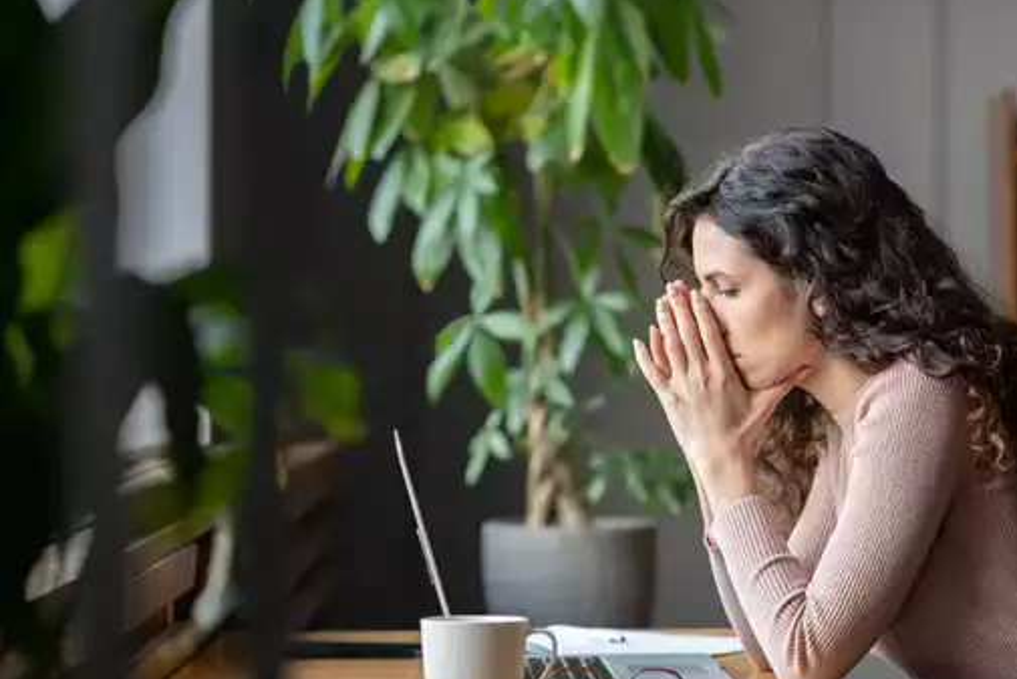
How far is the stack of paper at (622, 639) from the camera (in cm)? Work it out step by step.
Edge pixels: (526, 640), (741, 642)
Real size ≈ 22.8 cm
Size in pixels = sqrt((741 - 526)^2 + (642 - 640)^2) = 215 px
Focal length ≈ 3980 px
Depth = focal length * real size / size in pixels = 3980 * 22.8 / 215 = 422.1 cm
